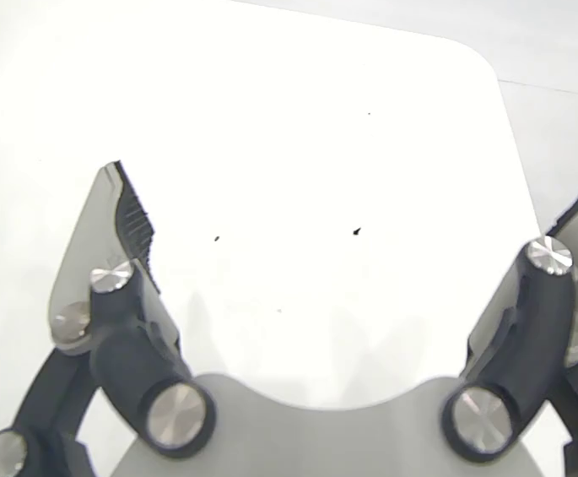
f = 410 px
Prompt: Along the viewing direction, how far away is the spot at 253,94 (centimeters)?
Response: Roughly 32.7cm

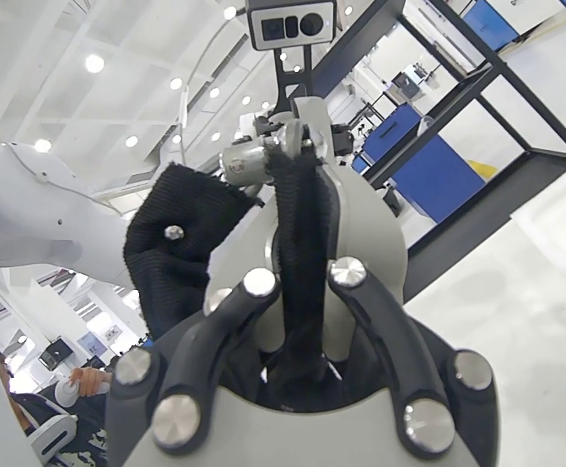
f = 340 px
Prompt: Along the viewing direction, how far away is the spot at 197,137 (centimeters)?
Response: Roughly 675.7cm

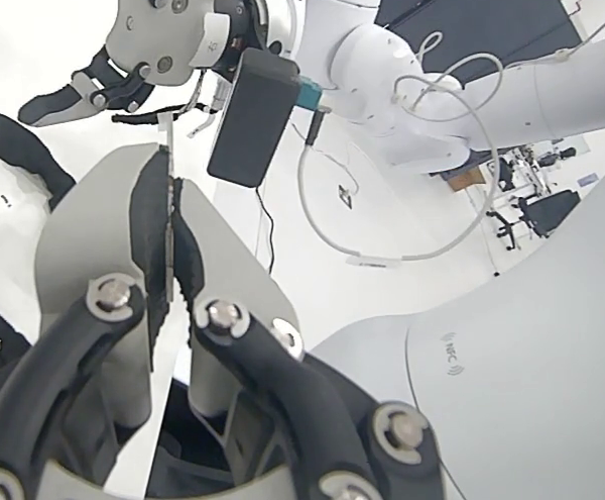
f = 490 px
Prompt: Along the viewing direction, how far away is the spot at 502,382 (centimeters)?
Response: Roughly 40.8cm

